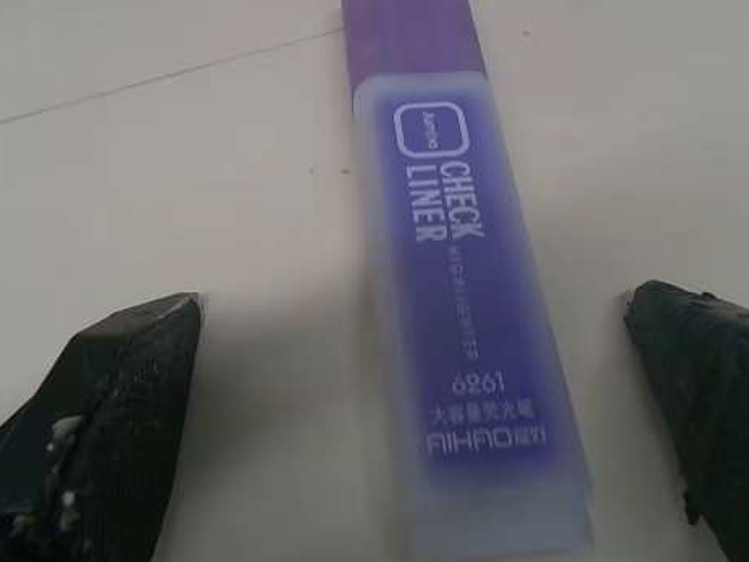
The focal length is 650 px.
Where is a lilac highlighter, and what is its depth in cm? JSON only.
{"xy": [462, 333], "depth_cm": 8.7}
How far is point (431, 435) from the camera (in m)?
0.082
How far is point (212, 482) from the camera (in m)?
0.090
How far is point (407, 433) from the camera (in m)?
0.083
